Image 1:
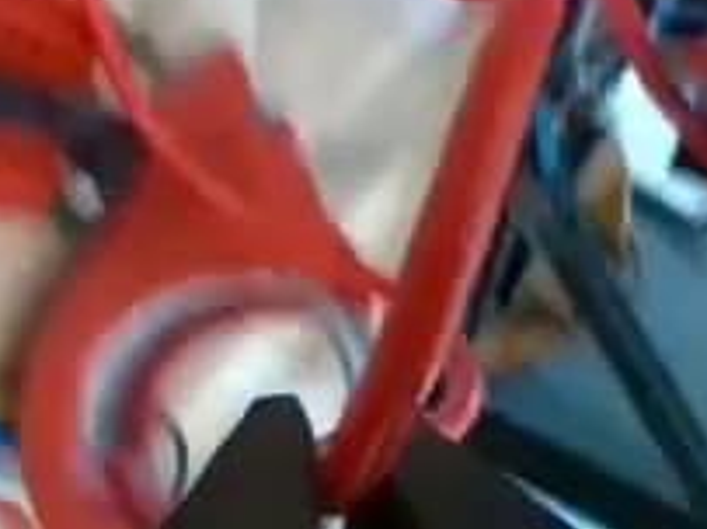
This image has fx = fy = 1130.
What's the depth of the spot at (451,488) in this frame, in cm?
8.1
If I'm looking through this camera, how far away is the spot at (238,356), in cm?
41.8
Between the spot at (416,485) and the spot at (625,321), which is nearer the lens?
spot at (416,485)
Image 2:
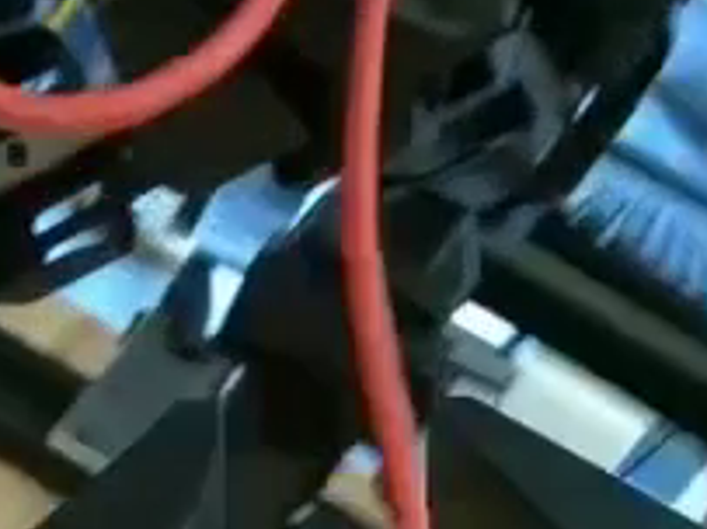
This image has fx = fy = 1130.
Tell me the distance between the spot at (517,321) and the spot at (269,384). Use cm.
38.1
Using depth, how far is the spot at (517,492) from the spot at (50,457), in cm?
40.1
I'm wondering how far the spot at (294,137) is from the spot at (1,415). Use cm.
30.3
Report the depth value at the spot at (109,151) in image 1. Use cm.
23.3
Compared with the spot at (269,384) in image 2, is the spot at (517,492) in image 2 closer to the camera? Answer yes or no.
yes
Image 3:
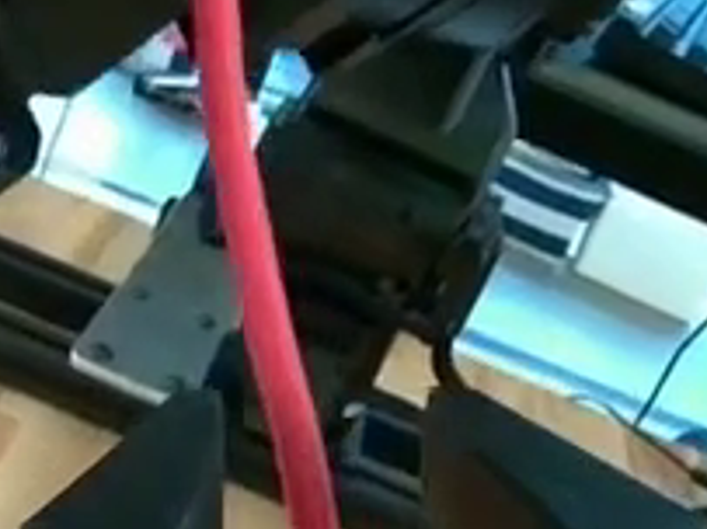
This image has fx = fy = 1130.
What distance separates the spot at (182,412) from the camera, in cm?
9.6
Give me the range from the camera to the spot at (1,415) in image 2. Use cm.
45.6
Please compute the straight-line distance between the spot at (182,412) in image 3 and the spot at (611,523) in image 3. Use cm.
3.7
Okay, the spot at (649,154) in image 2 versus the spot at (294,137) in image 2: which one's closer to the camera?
spot at (294,137) in image 2
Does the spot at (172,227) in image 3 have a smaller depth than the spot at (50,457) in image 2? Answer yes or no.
no
